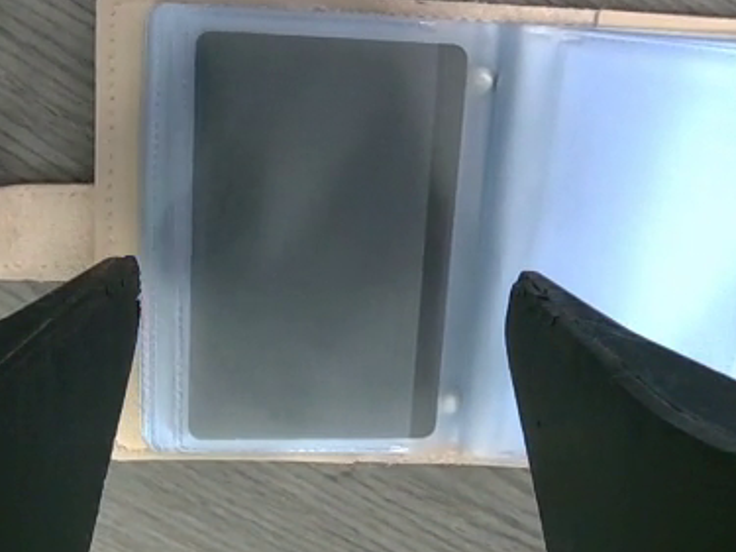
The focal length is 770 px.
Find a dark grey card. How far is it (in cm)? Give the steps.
Location: (326, 138)
Edge pixels: (323, 437), (331, 40)
Size in the image = √((331 − 323)² + (437 − 40)²) = 397 px
Physical size ≈ 8.6 cm
Depth = focal length × physical size / size in the image = 770 × 8.6 / 397 = 16.7 cm
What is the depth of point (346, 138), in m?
0.159
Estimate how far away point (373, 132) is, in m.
0.160
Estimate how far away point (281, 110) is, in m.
0.157
